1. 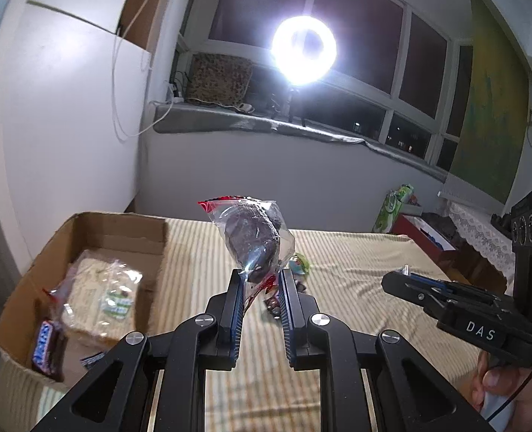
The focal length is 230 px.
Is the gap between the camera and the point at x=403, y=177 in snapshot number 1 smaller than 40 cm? No
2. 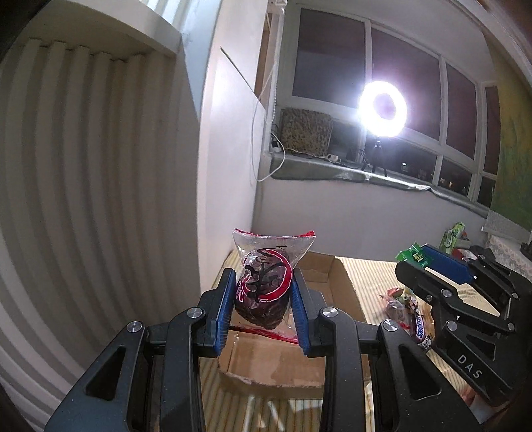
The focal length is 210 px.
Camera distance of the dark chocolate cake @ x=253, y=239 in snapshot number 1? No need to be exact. 11 cm
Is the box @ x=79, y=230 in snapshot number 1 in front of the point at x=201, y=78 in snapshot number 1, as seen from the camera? Yes
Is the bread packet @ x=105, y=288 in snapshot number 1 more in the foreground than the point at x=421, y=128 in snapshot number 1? Yes
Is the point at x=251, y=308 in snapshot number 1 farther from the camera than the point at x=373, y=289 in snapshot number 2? No
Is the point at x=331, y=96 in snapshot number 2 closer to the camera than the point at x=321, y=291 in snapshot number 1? No
